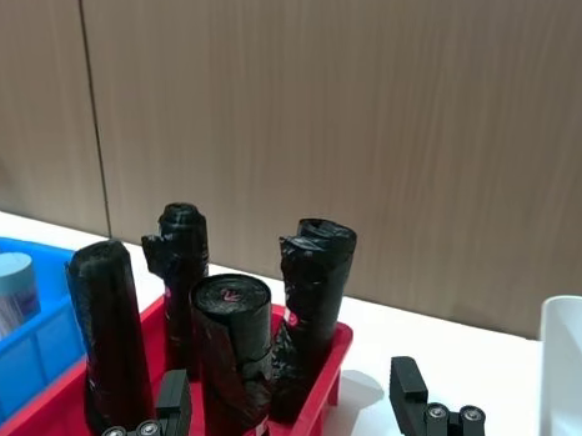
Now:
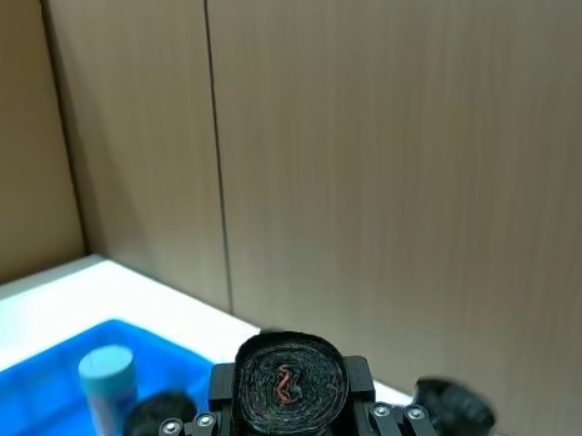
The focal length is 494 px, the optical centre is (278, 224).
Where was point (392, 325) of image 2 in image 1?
[264, 222]
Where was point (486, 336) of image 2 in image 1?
[340, 219]
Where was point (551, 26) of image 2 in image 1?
out of view
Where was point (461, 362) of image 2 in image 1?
hidden
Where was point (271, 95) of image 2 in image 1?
[147, 18]
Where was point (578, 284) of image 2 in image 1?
[404, 165]
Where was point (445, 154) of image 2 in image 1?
[305, 68]
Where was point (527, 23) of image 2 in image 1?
out of view
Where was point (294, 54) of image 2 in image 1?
out of view
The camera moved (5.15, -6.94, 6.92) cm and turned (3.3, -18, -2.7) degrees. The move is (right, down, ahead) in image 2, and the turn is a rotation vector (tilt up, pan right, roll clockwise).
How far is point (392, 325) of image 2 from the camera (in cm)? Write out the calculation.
Match in image 1: (264, 222)
Lens distortion: small
Without the rotation = (264, 222) rotated by (-3.3, 18, 2.7) degrees = (423, 254)
Parallax in y = 254 - 325 = -71 px
Pixels from centre = 254 - 224 = 30 px
Depth = (focal length · move down - pixels from centre · move ahead) / parallax = (494 · (-6.94) - 30 · 6.92) / (-71) = (-3428.36 - 207.6) / (-71) = -3635.96 / (-71) = 51.2 cm
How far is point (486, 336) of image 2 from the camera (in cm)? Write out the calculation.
Match in image 1: (340, 219)
Lens distortion: small
Without the rotation = (340, 219) rotated by (-3.3, 18, 2.7) degrees = (510, 256)
Parallax in y = 256 - 336 = -80 px
Pixels from centre = 256 - 224 = 32 px
Depth = (focal length · move down - pixels from centre · move ahead) / parallax = (494 · (-6.94) - 32 · 6.92) / (-80) = (-3428.36 - 221.44) / (-80) = -3649.8 / (-80) = 45.6 cm
